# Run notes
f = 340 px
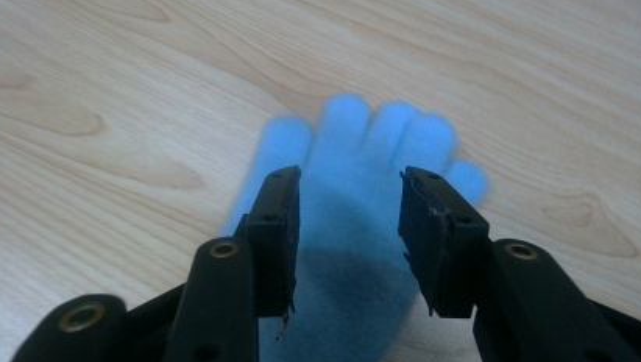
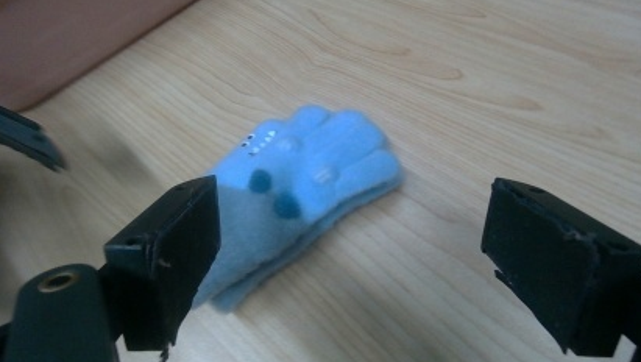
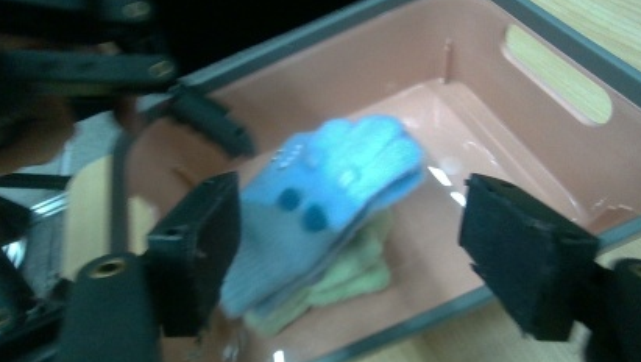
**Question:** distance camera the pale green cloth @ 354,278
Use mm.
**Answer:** The depth is 192 millimeters.

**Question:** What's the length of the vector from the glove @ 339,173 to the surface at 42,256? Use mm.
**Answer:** approx 1331 millimeters

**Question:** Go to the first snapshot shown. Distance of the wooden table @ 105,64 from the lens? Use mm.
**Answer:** Maybe 152 millimeters.

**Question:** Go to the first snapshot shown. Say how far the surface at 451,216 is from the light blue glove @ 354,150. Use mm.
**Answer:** The distance is about 64 millimeters.

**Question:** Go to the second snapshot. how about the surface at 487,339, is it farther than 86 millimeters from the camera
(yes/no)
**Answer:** yes

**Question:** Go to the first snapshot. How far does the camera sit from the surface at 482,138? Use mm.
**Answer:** Somewhere near 150 millimeters.

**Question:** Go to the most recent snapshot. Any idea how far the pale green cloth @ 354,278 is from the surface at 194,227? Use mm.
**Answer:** approx 141 millimeters

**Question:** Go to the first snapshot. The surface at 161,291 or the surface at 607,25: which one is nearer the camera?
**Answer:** The surface at 161,291, I think.

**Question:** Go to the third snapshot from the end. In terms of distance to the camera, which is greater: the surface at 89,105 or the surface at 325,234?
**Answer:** The surface at 89,105 sits farther back.

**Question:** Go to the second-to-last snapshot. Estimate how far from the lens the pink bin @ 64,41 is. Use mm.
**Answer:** That's 254 millimeters.

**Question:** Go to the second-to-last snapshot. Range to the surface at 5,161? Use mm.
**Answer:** The camera is 241 millimeters from the surface at 5,161.

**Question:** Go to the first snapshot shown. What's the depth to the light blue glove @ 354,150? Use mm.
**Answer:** It's roughly 132 millimeters from the lens.

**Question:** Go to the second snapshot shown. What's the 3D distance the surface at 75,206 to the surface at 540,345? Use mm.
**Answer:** Somewhere around 262 millimeters.

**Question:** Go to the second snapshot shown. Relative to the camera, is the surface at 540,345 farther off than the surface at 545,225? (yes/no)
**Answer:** yes

